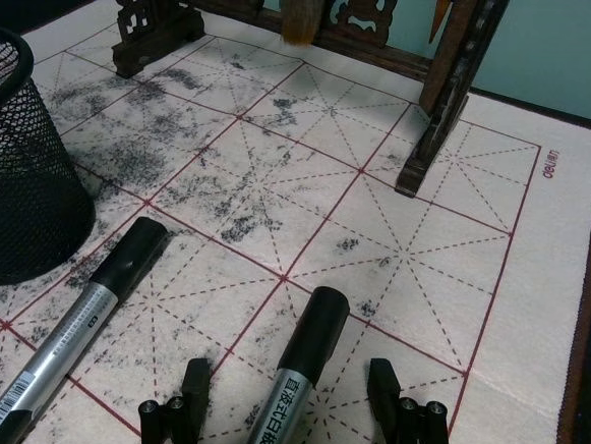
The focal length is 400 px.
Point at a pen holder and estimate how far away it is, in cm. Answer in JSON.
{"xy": [4, 153], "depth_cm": 16.5}
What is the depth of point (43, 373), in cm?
16.9
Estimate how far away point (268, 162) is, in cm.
26.9
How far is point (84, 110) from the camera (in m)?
0.30
